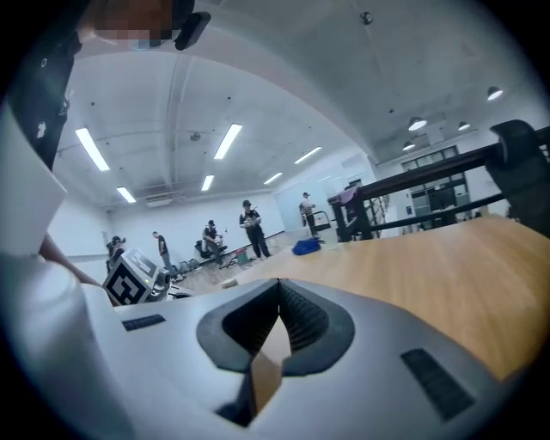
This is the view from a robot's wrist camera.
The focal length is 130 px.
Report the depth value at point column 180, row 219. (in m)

about 4.77 m

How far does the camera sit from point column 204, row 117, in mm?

about 2384 mm

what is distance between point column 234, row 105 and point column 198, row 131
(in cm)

about 116 cm

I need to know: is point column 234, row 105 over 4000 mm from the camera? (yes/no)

no

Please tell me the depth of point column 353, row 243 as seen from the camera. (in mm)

about 636 mm

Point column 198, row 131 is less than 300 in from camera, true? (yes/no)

yes

